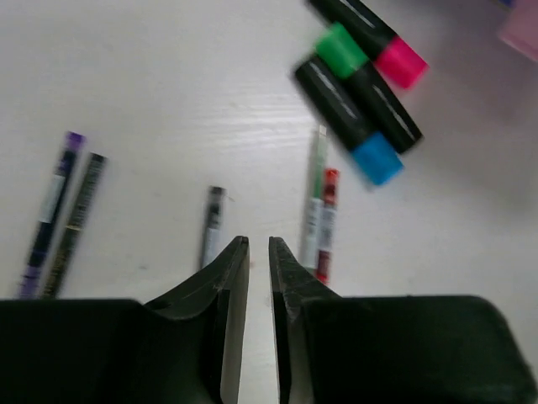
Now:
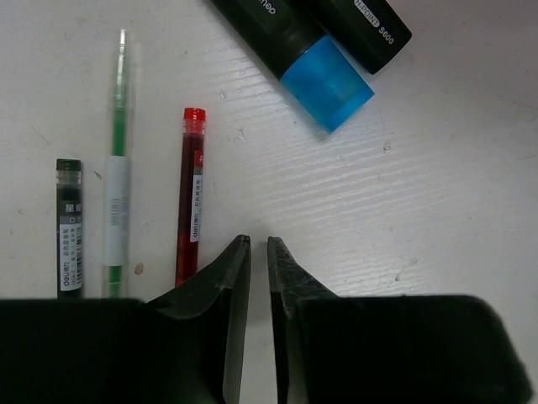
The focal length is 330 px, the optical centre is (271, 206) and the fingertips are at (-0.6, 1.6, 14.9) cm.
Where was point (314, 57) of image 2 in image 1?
[372, 143]
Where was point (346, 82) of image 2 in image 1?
[390, 160]
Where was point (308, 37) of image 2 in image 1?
[369, 131]
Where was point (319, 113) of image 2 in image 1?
[373, 175]
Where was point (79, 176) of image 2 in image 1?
[221, 198]
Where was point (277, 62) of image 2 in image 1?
[350, 143]
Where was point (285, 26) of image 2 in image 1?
[357, 124]
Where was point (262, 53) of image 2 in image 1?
[341, 136]
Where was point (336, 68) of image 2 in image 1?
[384, 151]
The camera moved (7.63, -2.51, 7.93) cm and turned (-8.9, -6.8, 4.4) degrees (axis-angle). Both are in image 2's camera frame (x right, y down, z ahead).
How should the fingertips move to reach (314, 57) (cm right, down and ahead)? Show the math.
In image 1: (372, 143)
Lens distortion: small
Without the rotation = (372, 143) rotated by (8.9, 6.8, -4.4) degrees = (415, 73)
Parallax in x = 415 - 314 = 101 px
Pixels from centre = 415 - 271 = 144 px
Depth = (focal length * move right - pixels from centre * move ahead) / parallax = (330 * 7.63 - 144 * 7.93) / 101 = (2517.9 - 1141.92) / 101 = 1375.98 / 101 = 13.6 cm
Right of the camera = (x - centre x) * depth / focal length = (314 - 271) * 13.6 / 330 = 1.8 cm
Down from the camera = (y - centre y) * depth / focal length = (57 - 206) * 13.6 / 330 = -6.1 cm
Offset = (right, down, depth) - fingertips = (1.8, -6.1, 13.6) - (-0.6, 1.6, 14.9) = (2.4, -7.7, -1.3) cm
Would closing now pinch that exact spot? no
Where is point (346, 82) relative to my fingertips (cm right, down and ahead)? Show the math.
In image 1: (390, 160)
Lens distortion: small
Without the rotation = (390, 160) rotated by (8.9, 6.8, -4.4) degrees = (436, 91)
Parallax in x = 436 - 346 = 90 px
Pixels from centre = 436 - 271 = 165 px
Depth = (focal length * move right - pixels from centre * move ahead) / parallax = (330 * 7.63 - 165 * 7.93) / 90 = (2517.9 - 1308.45) / 90 = 1209.45 / 90 = 13.4 cm
Right of the camera = (x - centre x) * depth / focal length = (346 - 271) * 13.4 / 330 = 3.0 cm
Down from the camera = (y - centre y) * depth / focal length = (82 - 206) * 13.4 / 330 = -5.0 cm
Offset = (right, down, depth) - fingertips = (3.0, -5.0, 13.4) - (-0.6, 1.6, 14.9) = (3.6, -6.6, -1.5) cm
Would closing now pinch that exact spot? no
